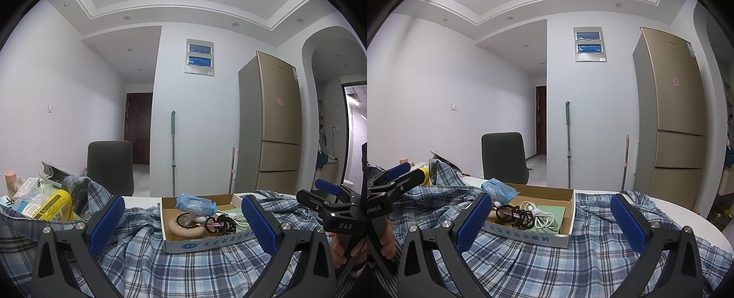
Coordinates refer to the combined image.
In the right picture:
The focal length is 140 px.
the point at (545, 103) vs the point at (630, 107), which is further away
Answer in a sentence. The point at (545, 103) sits farther back.
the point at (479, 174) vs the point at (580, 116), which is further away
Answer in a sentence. The point at (479, 174) sits farther back.
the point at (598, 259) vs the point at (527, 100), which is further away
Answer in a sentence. The point at (527, 100) sits farther back.
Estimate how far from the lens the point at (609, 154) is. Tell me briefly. Around 4.3 ft.
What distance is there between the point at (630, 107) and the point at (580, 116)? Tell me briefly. Approximately 1.7 ft.
